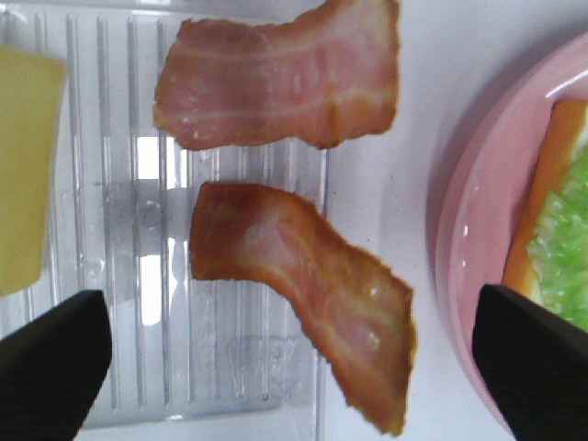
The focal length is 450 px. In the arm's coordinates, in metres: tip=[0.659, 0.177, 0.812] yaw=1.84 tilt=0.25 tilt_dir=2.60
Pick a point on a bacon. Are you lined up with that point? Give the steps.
Bacon: at (303, 294)
Where the gripper would land: (260, 246)
Offset right in the picture ≈ 0.013 m
Offset up in the picture ≈ -0.011 m
Picture right, in the arm's axes = (cos(yaw), sin(yaw)) = (cos(1.84), sin(1.84)) = (-0.266, 0.964)
Picture up, in the arm's axes = (-sin(yaw), cos(yaw)) = (-0.964, -0.266)
Move = offset right · picture right + offset up · picture up = 0.013 · (-0.266, 0.964) + (-0.011) · (-0.964, -0.266) = (0.007, 0.015) m
Goal = tip + move = (0.659, 0.177) + (0.007, 0.015) = (0.666, 0.192) m
Distance to move = √(0.007² + 0.015²) = 0.017 m
Lined up (within 0.02 m)? 0.017 < 0.02, so yes
